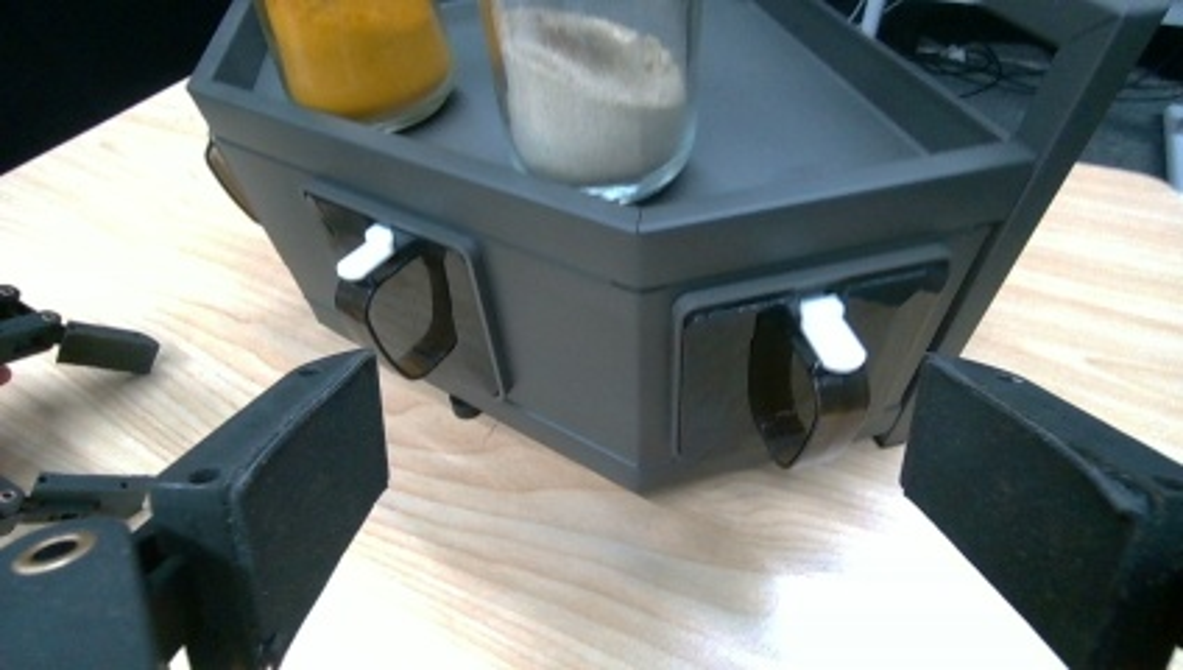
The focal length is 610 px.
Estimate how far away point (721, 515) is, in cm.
21.3
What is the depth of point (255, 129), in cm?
20.1
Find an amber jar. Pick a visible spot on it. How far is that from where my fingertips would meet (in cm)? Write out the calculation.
Where the fingertips would meet: at (638, 370), depth ≈ 11.2 cm
Amber jar: at (358, 48), depth ≈ 19.2 cm
Ahead = object depth − fingertip depth = 19.2 − 11.2 = 8.0 cm
Right of the fingertips ≈ -8.3 cm
Down from the fingertips ≈ -9.7 cm
Distance = √(ahead² + right² + down²) = √(8.0² + (-8.3)² + (-9.7)²) = 15.1 cm
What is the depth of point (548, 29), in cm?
13.5
